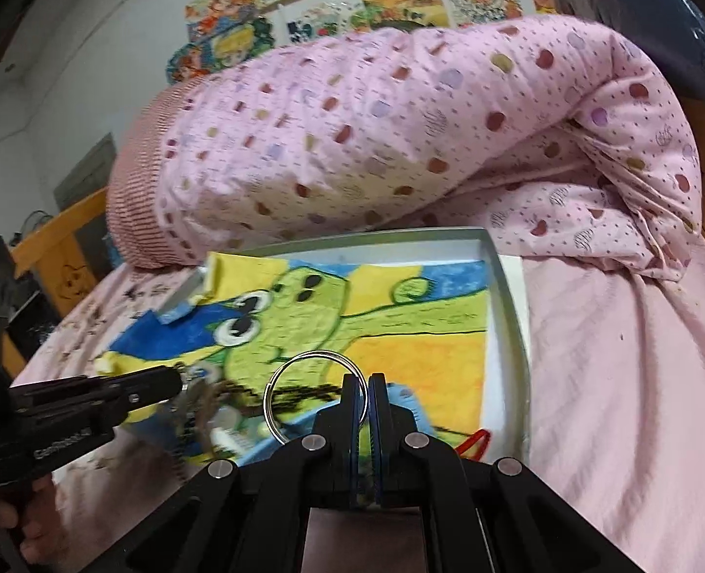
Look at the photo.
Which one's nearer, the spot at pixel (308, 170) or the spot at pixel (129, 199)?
The spot at pixel (308, 170).

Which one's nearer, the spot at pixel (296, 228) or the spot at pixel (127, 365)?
The spot at pixel (127, 365).

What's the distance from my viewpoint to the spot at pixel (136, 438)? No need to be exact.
Approximately 186 mm.

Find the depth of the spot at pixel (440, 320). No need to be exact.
Approximately 229 mm.

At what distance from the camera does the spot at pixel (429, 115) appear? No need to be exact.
Approximately 215 mm.

